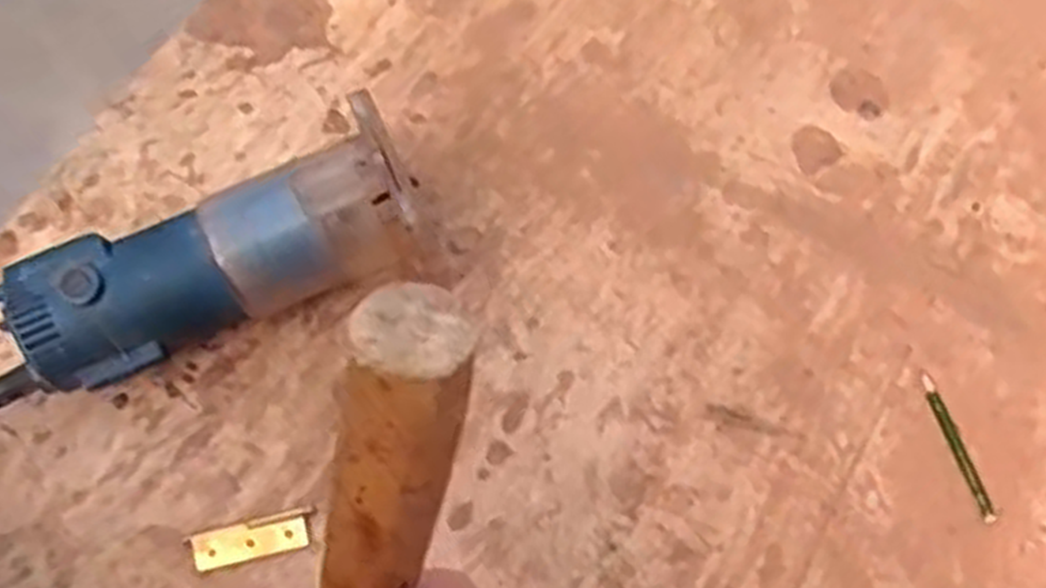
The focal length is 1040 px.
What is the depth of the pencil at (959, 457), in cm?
59.1
